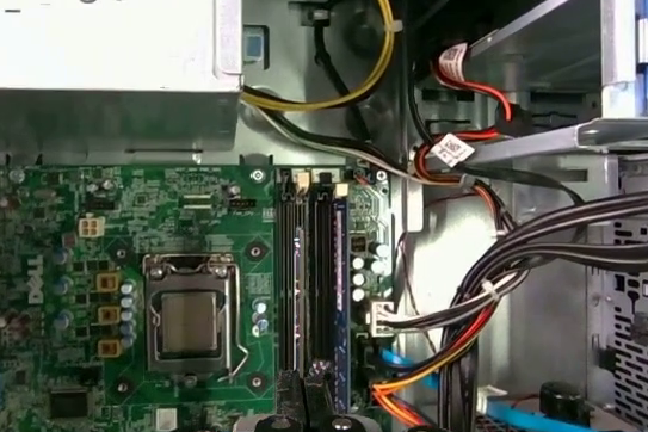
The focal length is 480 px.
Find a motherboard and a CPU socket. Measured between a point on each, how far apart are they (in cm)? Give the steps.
Motherboard: at (146, 295), depth ≈ 26.0 cm
CPU socket: at (191, 289), depth ≈ 26.3 cm
Gap across the image ≈ 2.5 cm
Depth gap = 26.3 − 26.0 = 0.3 cm
Straight-line distance = √(gap across the image² + depth gap²) = √(2.5² + 0.3²) = 2.5 cm
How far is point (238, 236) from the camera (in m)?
0.271
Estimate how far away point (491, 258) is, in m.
0.235
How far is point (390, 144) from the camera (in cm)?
28.9
